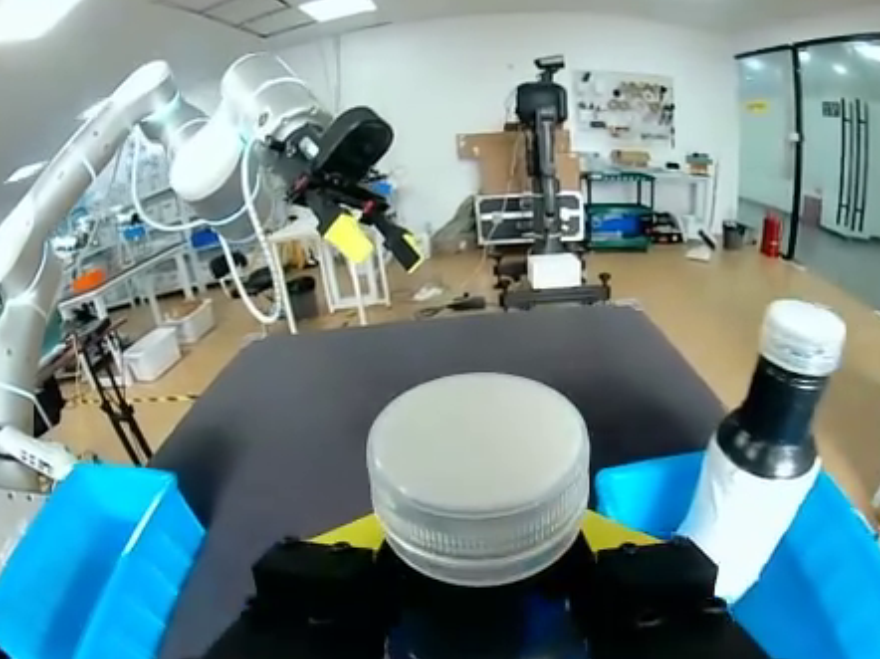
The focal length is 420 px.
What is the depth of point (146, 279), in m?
2.744
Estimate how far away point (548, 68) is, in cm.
203.0
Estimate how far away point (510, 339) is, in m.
0.598
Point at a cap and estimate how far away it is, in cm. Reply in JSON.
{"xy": [480, 472], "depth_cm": 7.4}
